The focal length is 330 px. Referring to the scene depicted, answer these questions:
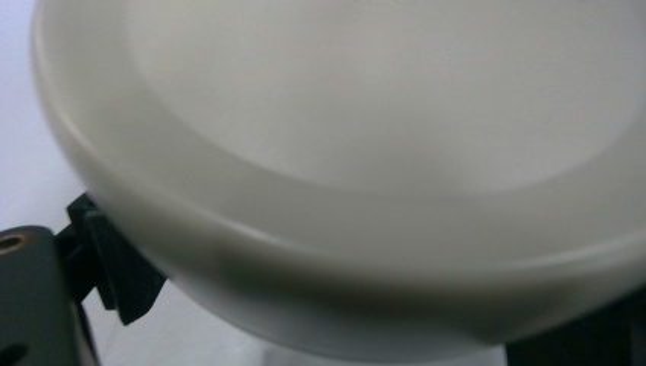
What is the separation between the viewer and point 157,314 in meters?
0.167

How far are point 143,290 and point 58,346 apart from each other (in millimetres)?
30

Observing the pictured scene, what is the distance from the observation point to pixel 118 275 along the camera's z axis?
7.3 cm

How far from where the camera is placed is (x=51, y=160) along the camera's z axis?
206mm

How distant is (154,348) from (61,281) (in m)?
0.121

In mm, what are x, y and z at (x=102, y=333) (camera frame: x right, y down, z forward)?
(-107, 74, 161)

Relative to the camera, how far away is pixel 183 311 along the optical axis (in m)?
0.169

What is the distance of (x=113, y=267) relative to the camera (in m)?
0.073

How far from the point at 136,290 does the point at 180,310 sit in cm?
10.5

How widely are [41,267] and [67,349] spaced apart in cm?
2.4

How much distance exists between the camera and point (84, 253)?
0.240ft

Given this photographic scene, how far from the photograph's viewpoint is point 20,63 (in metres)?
0.250

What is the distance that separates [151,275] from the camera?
0.080 m

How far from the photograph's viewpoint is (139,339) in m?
0.160

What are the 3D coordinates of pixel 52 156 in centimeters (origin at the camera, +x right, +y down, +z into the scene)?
(-17.1, -1.7, 20.8)

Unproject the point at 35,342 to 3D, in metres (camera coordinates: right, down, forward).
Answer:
(-0.043, 0.024, 0.049)
